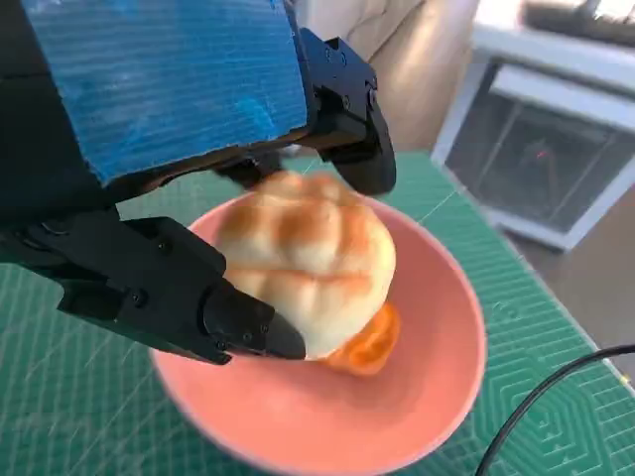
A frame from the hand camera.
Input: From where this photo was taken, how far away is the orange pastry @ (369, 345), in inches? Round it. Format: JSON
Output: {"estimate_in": 10}
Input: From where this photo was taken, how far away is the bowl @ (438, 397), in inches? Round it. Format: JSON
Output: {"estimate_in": 9}
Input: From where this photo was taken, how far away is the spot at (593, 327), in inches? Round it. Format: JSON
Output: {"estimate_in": 42}
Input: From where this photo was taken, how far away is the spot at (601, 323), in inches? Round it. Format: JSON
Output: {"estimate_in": 43}
